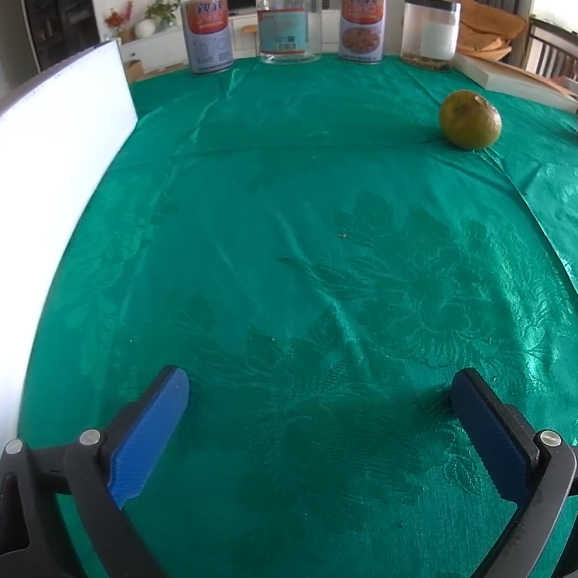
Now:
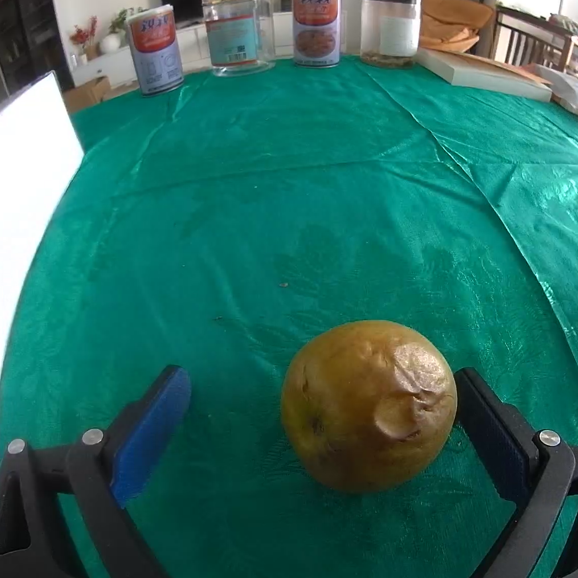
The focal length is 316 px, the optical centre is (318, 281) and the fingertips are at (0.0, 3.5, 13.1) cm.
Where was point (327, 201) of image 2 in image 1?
[377, 174]
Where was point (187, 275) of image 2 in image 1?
[253, 223]
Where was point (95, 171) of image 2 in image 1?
[150, 135]
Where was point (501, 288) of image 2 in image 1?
[527, 258]
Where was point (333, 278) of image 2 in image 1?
[386, 234]
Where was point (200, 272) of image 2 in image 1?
[265, 221]
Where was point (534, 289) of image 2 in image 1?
[555, 263]
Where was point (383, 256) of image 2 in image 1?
[428, 221]
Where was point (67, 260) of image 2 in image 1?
[125, 207]
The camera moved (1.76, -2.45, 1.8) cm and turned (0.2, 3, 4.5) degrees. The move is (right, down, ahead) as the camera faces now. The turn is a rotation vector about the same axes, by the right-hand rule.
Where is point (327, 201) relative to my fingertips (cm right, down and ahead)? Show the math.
In image 1: (377, 174)
Lens distortion: too large to triangulate
Depth ≈ 17.3 cm
Right of the camera = (x − centre x) × depth / focal length = (327 − 318) × 17.3 / 316 = 0.5 cm
Down from the camera = (y − centre y) × depth / focal length = (201 − 281) × 17.3 / 316 = -4.4 cm
Offset = (right, down, depth) − fingertips = (0.5, -4.4, 17.3) − (0.0, 3.5, 13.1) = (0.5, -7.9, 4.2) cm
Would the fingertips close on that exact spot? no
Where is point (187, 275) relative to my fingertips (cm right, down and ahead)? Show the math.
In image 1: (253, 223)
Lens distortion: small
Without the rotation = (253, 223) rotated by (-0.2, -3, -4.5) degrees = (231, 229)
Disparity in y = 229 − 275 = -46 px
Pixels from centre = 229 − 281 = -52 px
Depth = (focal length × move down − pixels from centre × move ahead) / disparity = (316 × (-2.45) − (-52) × 1.8) / (-46) = (-774.2 − (-93.6)) / (-46) = -680.6 / (-46) = 14.8 cm
Right of the camera ≈ -6.5 cm
Down from the camera ≈ -0.3 cm
Offset = (right, down, depth) − fingertips = (-6.5, -0.3, 14.8) − (0.0, 3.5, 13.1) = (-6.5, -3.8, 1.7) cm
Would the fingertips close on that exact spot? no
